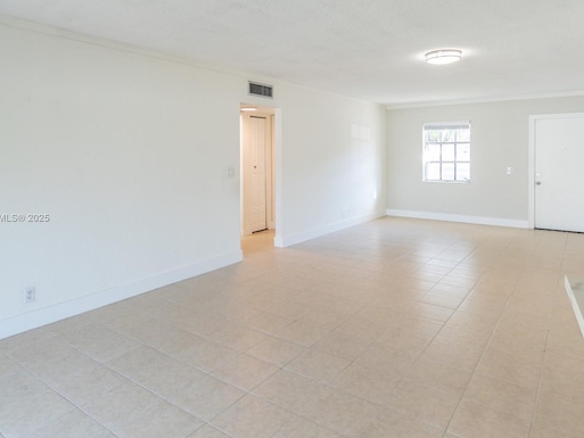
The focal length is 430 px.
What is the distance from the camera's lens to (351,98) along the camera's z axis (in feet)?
26.2

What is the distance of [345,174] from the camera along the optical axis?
26.3ft

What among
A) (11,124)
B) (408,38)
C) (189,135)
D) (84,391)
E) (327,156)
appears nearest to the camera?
(84,391)

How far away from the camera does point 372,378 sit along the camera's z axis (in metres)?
2.73

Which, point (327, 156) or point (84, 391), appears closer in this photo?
point (84, 391)

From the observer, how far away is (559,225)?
8058 mm

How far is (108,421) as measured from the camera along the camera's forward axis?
2221mm

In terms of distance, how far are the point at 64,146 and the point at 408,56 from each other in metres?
3.59

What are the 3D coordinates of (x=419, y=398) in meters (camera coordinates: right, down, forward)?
(0.72, 1.02, 2.50)

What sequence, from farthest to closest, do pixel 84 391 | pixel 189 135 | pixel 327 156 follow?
pixel 327 156, pixel 189 135, pixel 84 391

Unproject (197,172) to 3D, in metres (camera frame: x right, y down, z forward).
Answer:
(-1.09, -0.54, 4.89)

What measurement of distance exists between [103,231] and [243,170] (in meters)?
4.15

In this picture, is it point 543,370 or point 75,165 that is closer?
point 543,370

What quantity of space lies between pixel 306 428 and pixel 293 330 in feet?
4.18

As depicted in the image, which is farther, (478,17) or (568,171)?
(568,171)

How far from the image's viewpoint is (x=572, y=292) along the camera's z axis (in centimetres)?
153

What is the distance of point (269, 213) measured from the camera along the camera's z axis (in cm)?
839

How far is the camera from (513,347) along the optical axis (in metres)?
3.20

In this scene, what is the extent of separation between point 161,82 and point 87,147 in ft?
3.63

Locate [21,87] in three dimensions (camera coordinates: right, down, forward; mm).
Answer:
(-2116, -1031, 3241)

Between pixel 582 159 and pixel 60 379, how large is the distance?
8.44 metres

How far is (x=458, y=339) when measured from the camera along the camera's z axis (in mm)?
3323

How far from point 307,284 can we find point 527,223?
5.60 m
